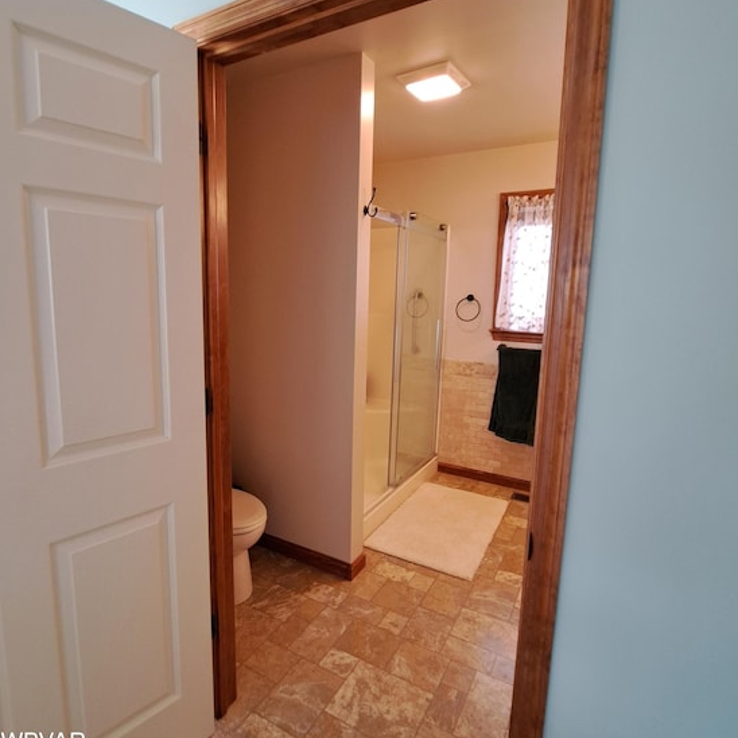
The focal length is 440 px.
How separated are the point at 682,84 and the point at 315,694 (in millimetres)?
2045

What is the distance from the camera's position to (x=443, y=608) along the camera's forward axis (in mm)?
2154

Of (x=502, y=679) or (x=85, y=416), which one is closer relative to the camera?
(x=85, y=416)

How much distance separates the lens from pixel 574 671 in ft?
3.18

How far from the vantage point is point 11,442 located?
93 cm

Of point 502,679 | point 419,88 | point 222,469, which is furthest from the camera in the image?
point 419,88

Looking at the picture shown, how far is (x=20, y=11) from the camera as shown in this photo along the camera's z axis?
2.75 feet

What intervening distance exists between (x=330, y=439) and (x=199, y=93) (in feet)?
5.22

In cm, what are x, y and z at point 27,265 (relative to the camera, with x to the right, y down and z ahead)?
(-74, -22, 91)

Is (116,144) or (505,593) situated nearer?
(116,144)

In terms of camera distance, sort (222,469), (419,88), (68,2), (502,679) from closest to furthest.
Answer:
(68,2) < (222,469) < (502,679) < (419,88)

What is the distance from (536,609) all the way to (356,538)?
149 centimetres

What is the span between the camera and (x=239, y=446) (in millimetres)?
2596

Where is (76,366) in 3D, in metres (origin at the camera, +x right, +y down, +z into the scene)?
(-0.70, -0.01, 1.01)

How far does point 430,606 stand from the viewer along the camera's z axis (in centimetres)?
216

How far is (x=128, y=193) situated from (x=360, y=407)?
1.47m

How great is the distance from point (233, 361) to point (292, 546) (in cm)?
110

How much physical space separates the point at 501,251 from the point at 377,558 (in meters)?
2.30

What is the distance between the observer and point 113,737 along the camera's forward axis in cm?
122

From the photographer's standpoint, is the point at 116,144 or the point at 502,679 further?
the point at 502,679

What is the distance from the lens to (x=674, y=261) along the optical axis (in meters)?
0.77

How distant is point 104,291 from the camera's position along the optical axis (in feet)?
3.37

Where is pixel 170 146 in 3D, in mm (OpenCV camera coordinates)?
(-534, -598, 1121)
